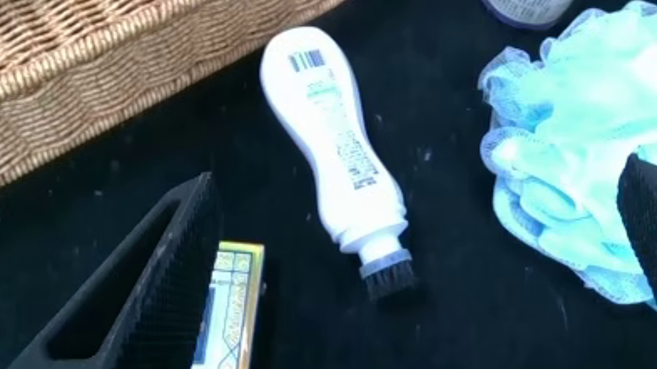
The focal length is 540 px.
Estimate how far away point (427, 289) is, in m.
0.287
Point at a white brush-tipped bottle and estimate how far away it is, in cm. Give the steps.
Pixel: (306, 72)
Edge pixels: (288, 32), (392, 290)
Apparent span = √((392 - 288)² + (290 - 32)²) = 278 px
Actual span ≈ 14.6 cm
Distance = focal length · actual span / apparent span = 540 · 14.6 / 278 = 28.4 cm
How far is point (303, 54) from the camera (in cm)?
28.2
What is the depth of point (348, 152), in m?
0.268
